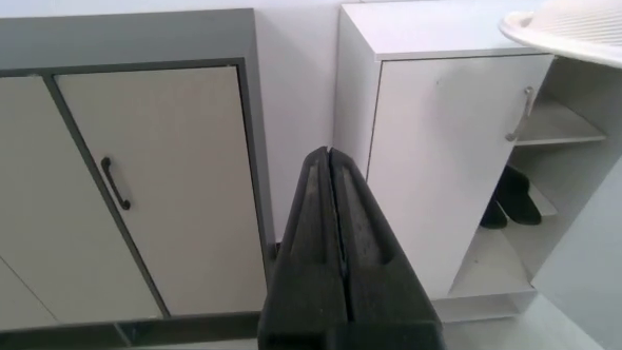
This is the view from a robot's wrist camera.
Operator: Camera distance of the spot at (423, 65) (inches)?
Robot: 18.0
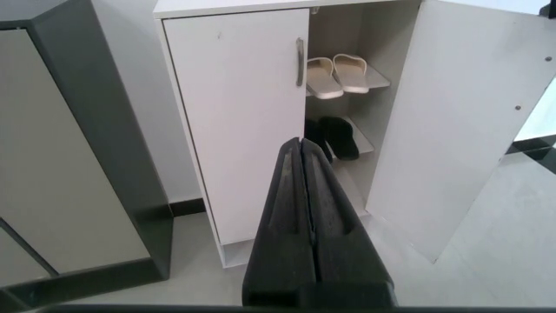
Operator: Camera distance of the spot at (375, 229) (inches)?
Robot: 38.0
